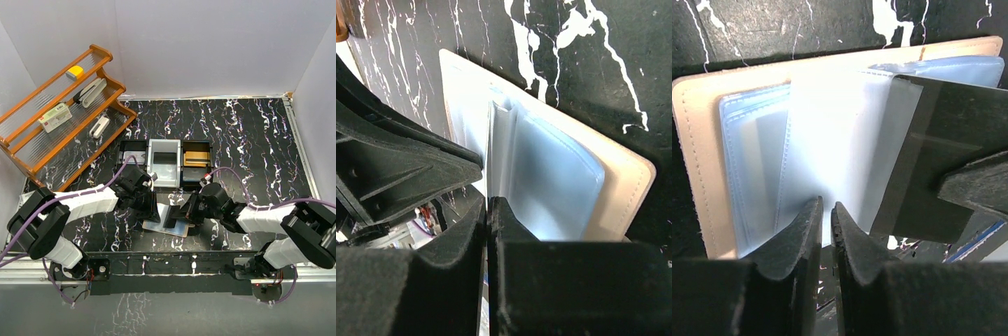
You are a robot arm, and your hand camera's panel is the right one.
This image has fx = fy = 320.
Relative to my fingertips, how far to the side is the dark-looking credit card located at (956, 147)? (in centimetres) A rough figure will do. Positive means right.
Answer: 6
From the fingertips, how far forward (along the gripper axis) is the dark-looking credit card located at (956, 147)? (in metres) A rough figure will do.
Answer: 0.01
